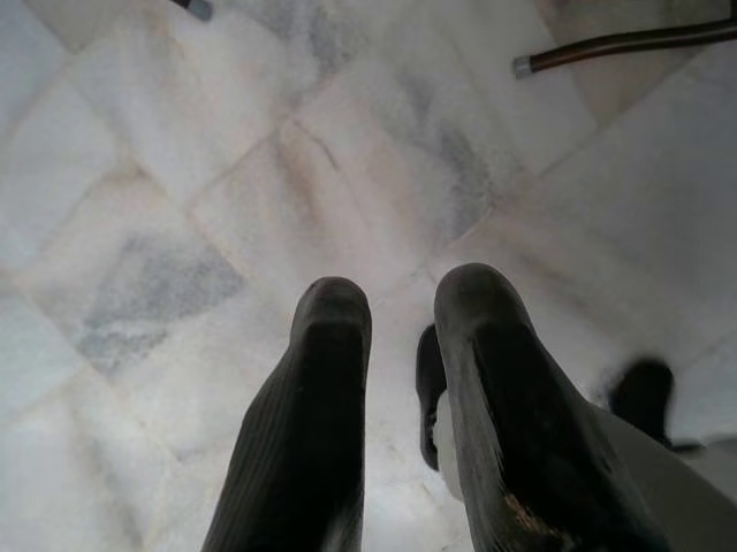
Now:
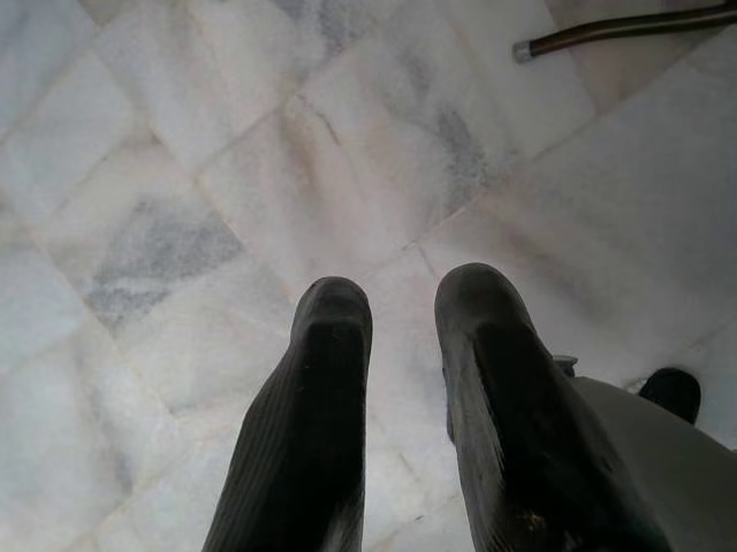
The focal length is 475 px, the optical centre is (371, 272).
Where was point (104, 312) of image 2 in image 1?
[98, 358]
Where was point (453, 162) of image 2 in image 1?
[457, 183]
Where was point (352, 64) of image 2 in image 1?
[348, 86]
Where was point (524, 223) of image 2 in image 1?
[533, 241]
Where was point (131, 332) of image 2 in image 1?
[130, 378]
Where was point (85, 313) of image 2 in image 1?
[78, 360]
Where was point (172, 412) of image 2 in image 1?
[180, 459]
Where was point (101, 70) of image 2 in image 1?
[77, 102]
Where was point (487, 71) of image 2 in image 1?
[487, 89]
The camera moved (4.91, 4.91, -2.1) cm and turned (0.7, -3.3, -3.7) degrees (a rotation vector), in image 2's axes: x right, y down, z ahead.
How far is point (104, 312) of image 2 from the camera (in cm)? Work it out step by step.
In image 1: (98, 358)
Lens distortion: small
With the camera's turn undone = (98, 358) rotated by (-0.7, 3.3, 3.7) degrees = (128, 345)
Parallax in y = 345 - 312 = 33 px
Pixels from centre = 345 - 272 = 73 px
Depth = (focal length * move down - pixels from centre * move ahead) / parallax = (475 * 4.91 - 73 * (-2.1)) / 33 = (2332.25 - (-153.3)) / 33 = 2485.55 / 33 = 75.3 cm
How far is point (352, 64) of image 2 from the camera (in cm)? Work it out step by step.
In image 1: (348, 86)
Lens distortion: small
With the camera's turn undone = (348, 86) rotated by (-0.7, 3.3, 3.7) degrees = (387, 93)
Parallax in x = 387 - 352 = 35 px
Pixels from centre = 387 - 371 = 16 px
Depth = (focal length * move right - pixels from centre * move ahead) / parallax = (475 * 4.91 - 16 * (-2.1)) / 35 = (2332.25 - (-33.6)) / 35 = 2365.85 / 35 = 67.6 cm
